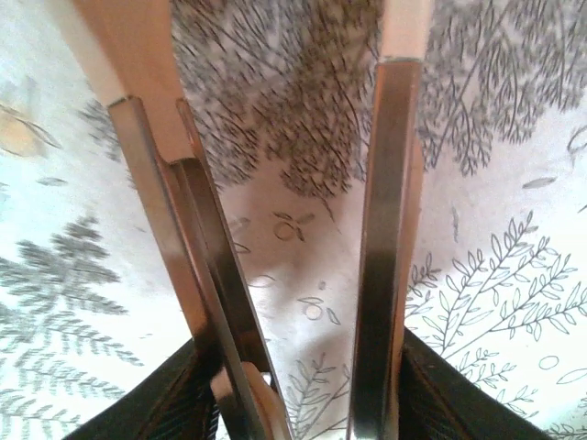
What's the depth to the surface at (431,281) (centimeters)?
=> 10.9 centimeters
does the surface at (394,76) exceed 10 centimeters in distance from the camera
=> no
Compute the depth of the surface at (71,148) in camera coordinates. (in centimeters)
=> 9.6 centimeters
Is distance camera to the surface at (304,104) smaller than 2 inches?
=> no
